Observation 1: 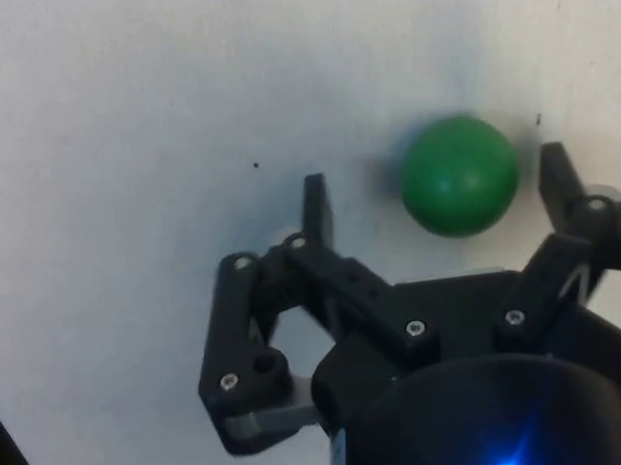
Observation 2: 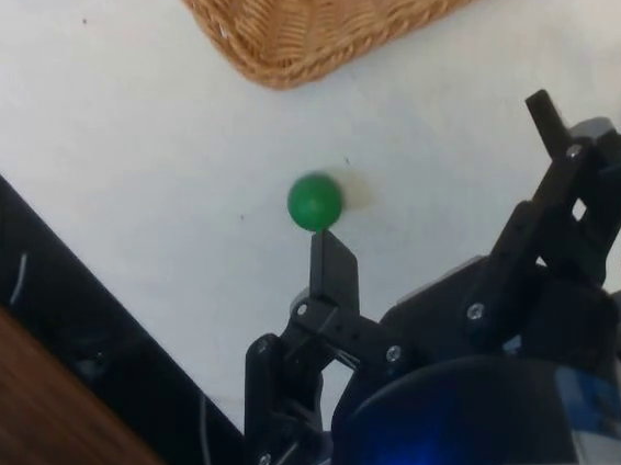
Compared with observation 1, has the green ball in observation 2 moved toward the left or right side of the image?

Left

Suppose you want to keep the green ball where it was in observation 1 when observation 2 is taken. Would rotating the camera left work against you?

No

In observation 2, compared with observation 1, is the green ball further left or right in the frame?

Left

